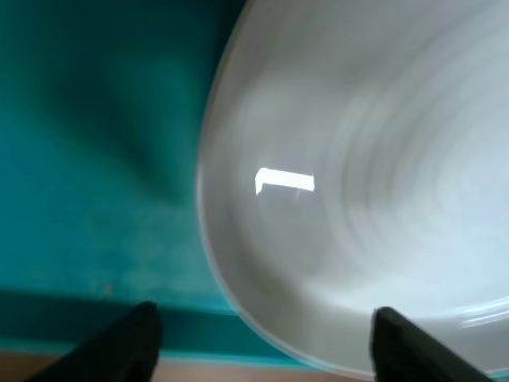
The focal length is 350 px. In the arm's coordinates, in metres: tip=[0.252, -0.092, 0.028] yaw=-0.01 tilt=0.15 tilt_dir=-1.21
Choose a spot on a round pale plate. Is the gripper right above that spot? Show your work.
Round pale plate: pixel (406, 167)
Spot straight below the gripper: (259, 252)
Offset right in the image ≈ 0.045 m
Offset up in the image ≈ 0.030 m
Image right, in the arm's axes = (cos(yaw), sin(yaw)) = (cos(-0.01), sin(-0.01)) = (1.000, -0.010)
Image up, in the arm's axes = (-sin(yaw), cos(yaw)) = (0.010, 1.000)
Move = offset right × image right + offset up × image up = 0.045 × (1.000, -0.010) + 0.030 × (0.010, 1.000) = (0.045, 0.030) m
Goal = tip + move = (0.252, -0.092) + (0.045, 0.030) = (0.297, -0.062) m
Distance to move = √(0.045² + 0.030²) = 0.054 m
Lined up (within 0.02 m)? 0.054 ≥ 0.02, so no
